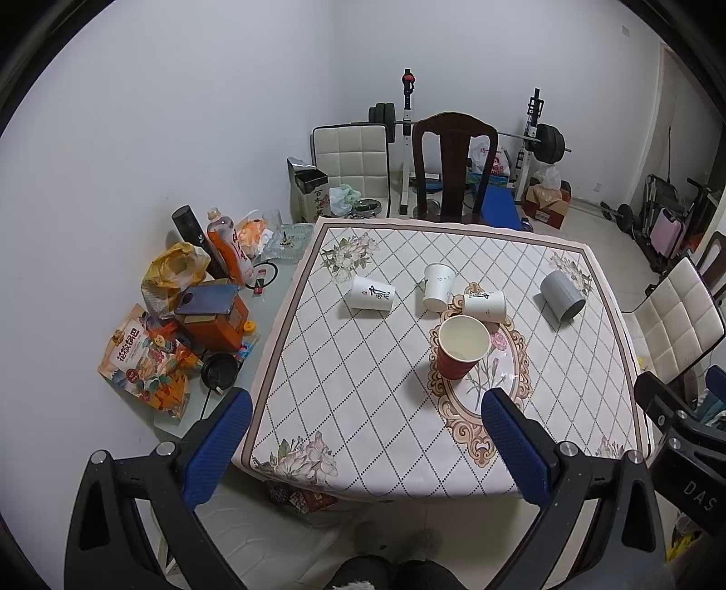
point x=230, y=321 distance from lens: 561 millimetres
dist point x=303, y=208 to point x=228, y=176: 509 millimetres
est. distance point x=356, y=134 to point x=181, y=287: 1195 millimetres
est. distance point x=363, y=326 to point x=230, y=321: 294 millimetres
